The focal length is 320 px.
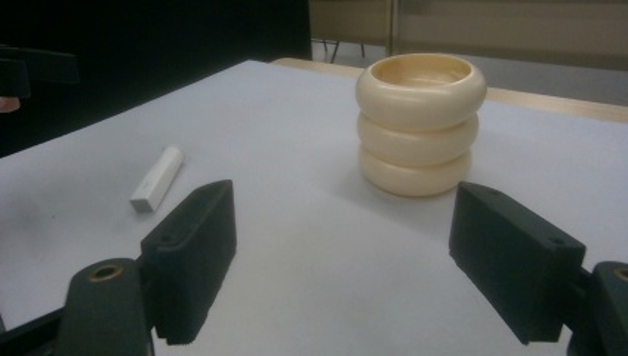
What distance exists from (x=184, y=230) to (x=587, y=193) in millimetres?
325

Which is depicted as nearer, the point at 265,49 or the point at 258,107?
the point at 258,107

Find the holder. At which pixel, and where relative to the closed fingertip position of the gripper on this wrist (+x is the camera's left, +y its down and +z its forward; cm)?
(419, 122), offset (-7.0, -4.8, 12.6)

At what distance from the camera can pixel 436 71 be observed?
0.958 feet

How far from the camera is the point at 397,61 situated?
0.300m

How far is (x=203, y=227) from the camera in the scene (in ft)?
0.244

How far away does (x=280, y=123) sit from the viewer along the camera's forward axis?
0.430 metres

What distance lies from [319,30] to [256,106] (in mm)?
1730

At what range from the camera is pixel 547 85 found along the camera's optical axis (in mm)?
1895

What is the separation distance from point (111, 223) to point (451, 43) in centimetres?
172.4

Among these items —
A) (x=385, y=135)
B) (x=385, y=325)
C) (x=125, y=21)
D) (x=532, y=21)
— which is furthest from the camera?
(x=532, y=21)

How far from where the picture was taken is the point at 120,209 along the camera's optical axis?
0.317 meters

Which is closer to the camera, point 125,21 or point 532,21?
point 125,21

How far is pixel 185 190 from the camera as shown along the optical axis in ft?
1.086

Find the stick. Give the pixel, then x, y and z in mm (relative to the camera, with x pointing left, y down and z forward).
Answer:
(157,178), at (155, 1, 319)

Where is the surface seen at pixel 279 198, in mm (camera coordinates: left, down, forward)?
(33, 19, 307)

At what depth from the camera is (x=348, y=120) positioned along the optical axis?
1.366 feet

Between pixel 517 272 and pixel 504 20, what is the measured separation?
67.47 inches

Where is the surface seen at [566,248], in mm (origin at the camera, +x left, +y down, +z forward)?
(-50, 14, 63)
